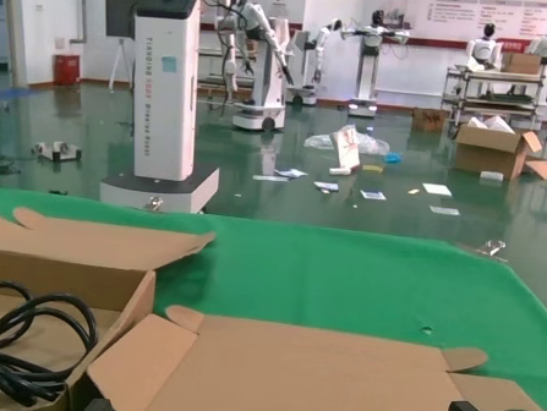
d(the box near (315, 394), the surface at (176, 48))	2.33 meters
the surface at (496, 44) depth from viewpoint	5.81 meters
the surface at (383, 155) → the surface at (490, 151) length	0.96 meters
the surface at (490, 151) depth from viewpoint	4.58 meters
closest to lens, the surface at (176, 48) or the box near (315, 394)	The box near (315, 394)
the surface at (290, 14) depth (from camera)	6.67 meters
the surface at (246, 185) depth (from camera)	3.63 meters
